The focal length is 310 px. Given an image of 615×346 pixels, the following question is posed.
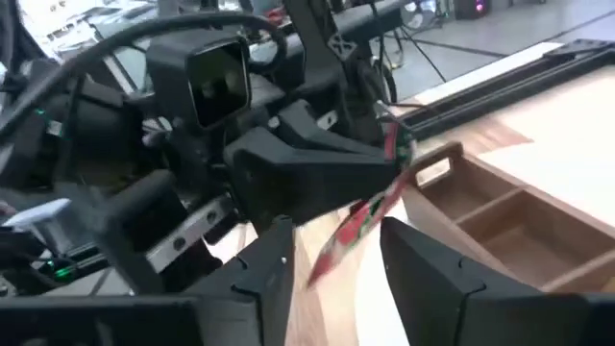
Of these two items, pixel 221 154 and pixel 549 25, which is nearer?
pixel 221 154

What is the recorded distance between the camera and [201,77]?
154 millimetres

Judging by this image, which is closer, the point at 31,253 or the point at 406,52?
the point at 31,253

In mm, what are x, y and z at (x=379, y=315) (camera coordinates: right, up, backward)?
(59, -119, -261)

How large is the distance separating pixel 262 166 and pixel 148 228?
2.30 inches

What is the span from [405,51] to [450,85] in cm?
369.2

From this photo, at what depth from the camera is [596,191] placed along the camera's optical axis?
0.916ft

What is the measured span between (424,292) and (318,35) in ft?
1.186

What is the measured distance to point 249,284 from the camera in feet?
0.202

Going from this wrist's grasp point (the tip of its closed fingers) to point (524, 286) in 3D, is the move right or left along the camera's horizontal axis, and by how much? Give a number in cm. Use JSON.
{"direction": "right", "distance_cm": 3.2}

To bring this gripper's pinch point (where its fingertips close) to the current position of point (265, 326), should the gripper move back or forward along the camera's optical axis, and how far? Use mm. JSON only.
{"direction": "back", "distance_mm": 44}

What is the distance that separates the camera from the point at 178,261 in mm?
144

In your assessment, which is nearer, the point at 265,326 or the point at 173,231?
the point at 265,326

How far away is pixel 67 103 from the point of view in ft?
0.554

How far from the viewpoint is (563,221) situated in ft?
0.721

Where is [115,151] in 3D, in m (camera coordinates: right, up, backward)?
(-0.117, 0.014, -0.188)

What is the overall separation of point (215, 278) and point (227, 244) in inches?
15.31

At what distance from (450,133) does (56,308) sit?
1.600 feet

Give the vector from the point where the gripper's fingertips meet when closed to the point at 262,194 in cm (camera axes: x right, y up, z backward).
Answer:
(-3.4, 0.8, -5.3)

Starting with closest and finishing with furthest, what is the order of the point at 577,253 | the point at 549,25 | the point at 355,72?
the point at 577,253 < the point at 355,72 < the point at 549,25

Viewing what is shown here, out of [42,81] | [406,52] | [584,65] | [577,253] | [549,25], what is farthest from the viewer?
[406,52]

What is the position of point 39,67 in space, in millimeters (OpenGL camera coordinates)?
(-153, 61, -176)

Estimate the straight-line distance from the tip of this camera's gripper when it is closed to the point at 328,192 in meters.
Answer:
0.048

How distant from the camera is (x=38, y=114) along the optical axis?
160 mm

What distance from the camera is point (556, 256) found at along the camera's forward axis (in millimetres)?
234

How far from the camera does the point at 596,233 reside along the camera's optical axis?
0.198 meters
